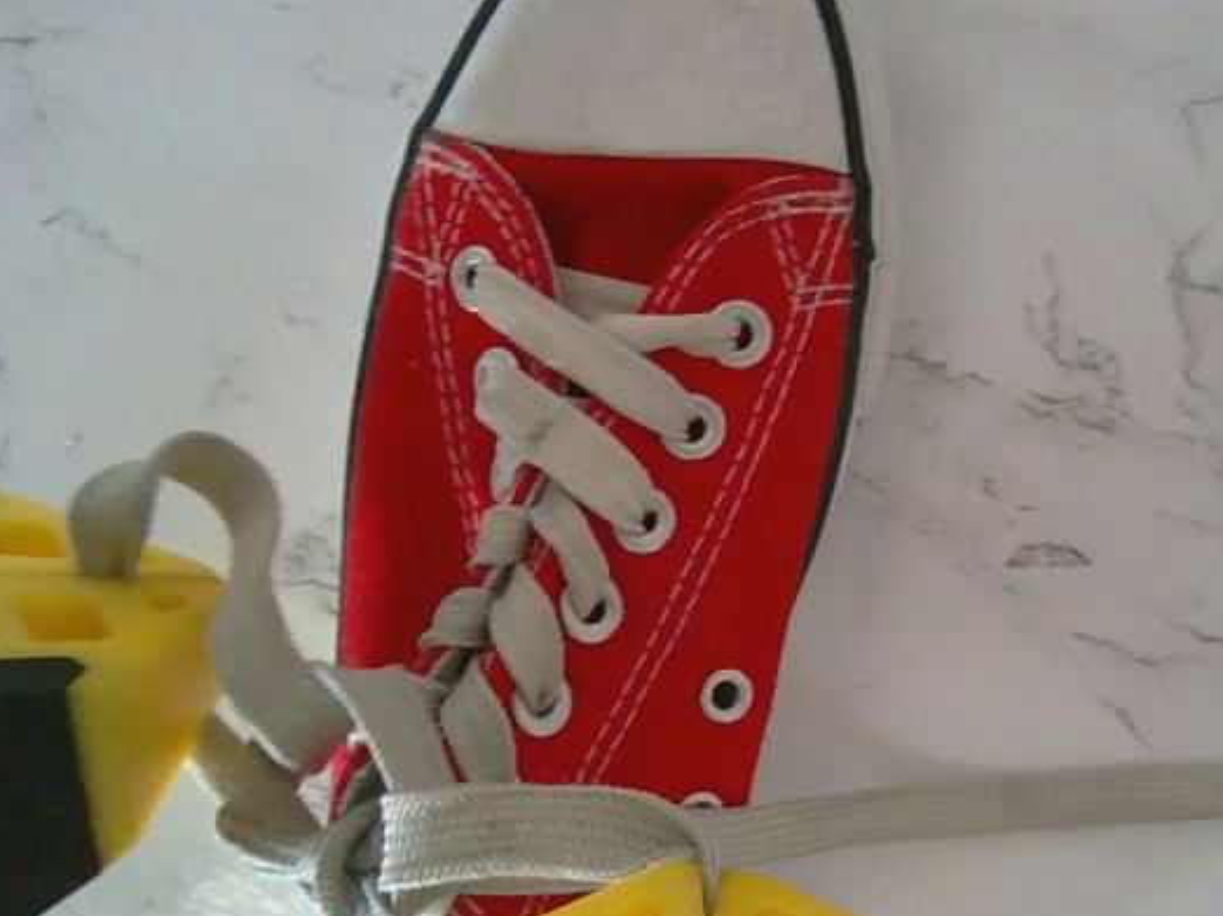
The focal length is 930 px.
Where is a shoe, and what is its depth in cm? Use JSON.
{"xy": [633, 312], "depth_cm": 14.1}
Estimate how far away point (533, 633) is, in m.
0.129
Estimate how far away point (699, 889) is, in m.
0.084
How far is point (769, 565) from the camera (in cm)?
14.1
